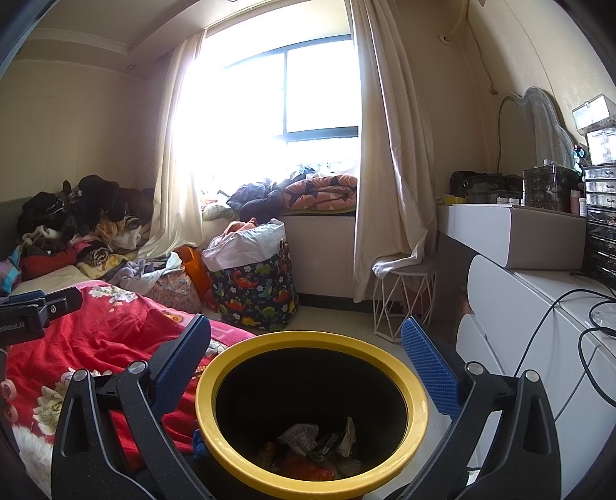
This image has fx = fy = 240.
Question: Which one is closer up, the point at (479, 234) or the bin at pixel (312, 415)?
Answer: The bin at pixel (312, 415).

